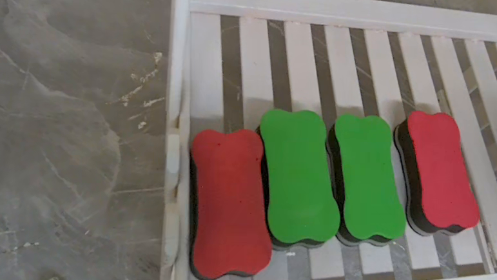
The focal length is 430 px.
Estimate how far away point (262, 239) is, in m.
0.211
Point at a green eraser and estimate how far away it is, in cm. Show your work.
Pixel: (302, 214)
Opposite edges: (294, 112), (305, 243)
Apparent size = √((305 - 294)² + (243 - 112)²) = 131 px
Actual size ≈ 6.8 cm
Depth = focal length × actual size / apparent size = 430 × 6.8 / 131 = 22.3 cm
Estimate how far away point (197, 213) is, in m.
0.210
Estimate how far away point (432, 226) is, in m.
0.247
